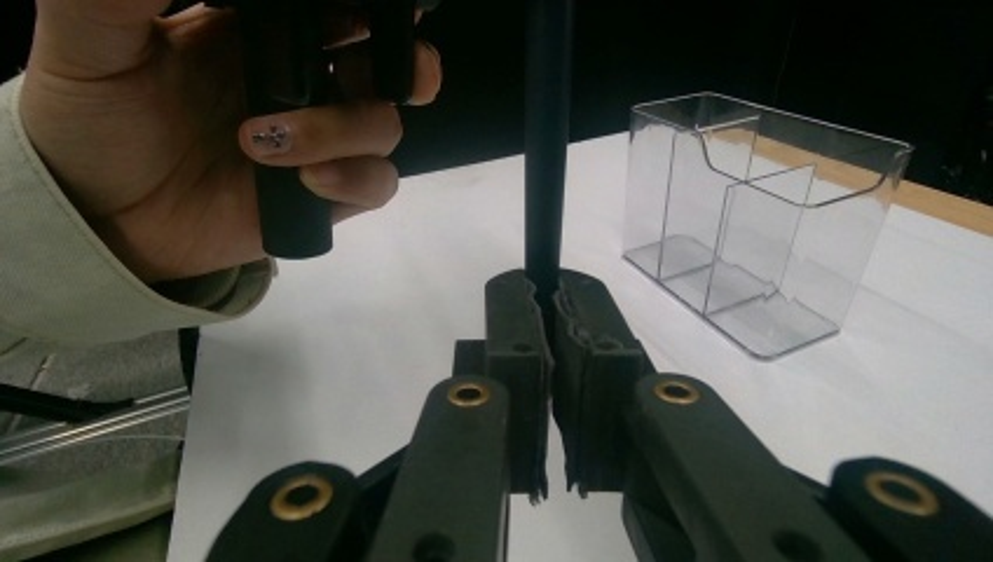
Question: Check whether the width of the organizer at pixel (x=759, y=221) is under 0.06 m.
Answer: No.

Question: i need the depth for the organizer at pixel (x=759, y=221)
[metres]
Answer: 0.230 m.

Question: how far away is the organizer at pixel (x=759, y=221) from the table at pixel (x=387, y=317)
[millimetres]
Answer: 209 mm.

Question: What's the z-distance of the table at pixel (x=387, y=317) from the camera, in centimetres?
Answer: 31.2 cm.

